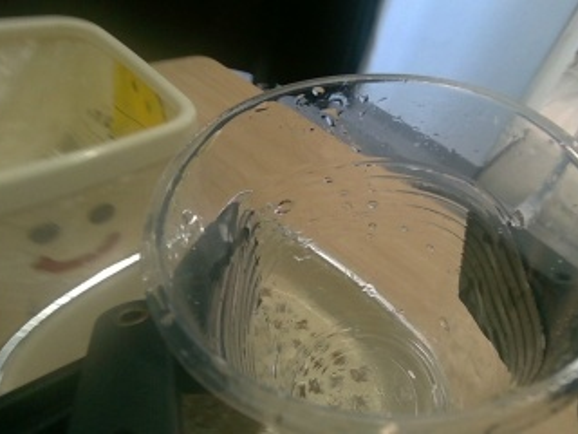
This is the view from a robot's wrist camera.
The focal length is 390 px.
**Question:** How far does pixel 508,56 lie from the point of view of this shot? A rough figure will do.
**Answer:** The depth is 147 centimeters.

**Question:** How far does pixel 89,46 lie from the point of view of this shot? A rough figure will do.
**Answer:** The depth is 30 centimeters.

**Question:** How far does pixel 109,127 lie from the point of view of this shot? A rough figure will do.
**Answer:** The depth is 32 centimeters.

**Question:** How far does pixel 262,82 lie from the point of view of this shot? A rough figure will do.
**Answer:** The depth is 166 centimeters.

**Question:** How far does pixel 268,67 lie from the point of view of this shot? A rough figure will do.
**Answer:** The depth is 162 centimeters.

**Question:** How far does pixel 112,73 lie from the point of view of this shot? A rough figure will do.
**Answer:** The depth is 30 centimeters.

